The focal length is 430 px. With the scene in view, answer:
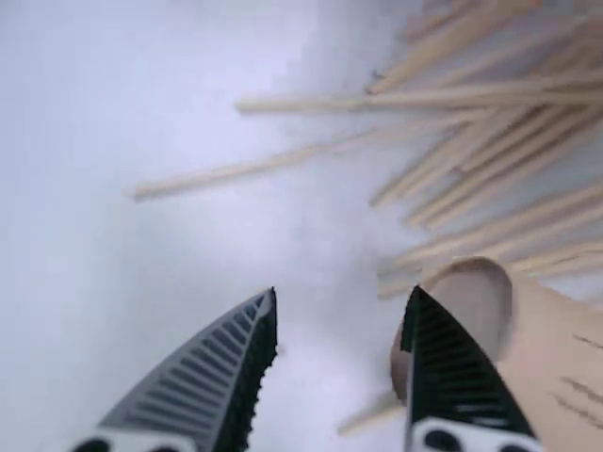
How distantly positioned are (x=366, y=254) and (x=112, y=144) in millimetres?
152

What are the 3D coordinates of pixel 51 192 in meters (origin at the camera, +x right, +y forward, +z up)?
(-0.144, 0.258, 0.017)

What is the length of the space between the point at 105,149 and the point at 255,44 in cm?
10.5

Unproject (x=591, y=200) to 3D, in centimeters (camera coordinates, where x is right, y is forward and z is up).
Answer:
(12.0, 17.2, 0.8)

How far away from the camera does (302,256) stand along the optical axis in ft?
0.691

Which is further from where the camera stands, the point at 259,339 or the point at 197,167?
the point at 197,167

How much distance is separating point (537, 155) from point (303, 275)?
0.375 ft

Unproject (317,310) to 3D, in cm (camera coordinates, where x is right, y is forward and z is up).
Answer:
(1.3, 21.2, -4.4)

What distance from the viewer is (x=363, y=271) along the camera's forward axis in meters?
0.202

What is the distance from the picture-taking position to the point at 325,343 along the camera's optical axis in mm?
213

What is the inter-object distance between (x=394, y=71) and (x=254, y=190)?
8.5cm

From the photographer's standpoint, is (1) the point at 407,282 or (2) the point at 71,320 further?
(2) the point at 71,320

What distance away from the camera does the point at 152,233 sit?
23.7 centimetres

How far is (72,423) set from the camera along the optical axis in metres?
0.270

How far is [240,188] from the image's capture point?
0.710 feet

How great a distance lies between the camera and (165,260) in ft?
0.773

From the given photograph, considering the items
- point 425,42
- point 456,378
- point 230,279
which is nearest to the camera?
point 456,378

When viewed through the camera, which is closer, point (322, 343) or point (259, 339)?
point (259, 339)

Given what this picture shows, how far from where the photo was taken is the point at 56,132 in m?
0.253

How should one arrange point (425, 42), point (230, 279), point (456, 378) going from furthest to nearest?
point (230, 279) → point (425, 42) → point (456, 378)

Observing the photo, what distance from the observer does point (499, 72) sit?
17.3cm

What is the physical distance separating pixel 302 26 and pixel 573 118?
119mm

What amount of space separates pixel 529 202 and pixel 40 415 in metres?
0.312
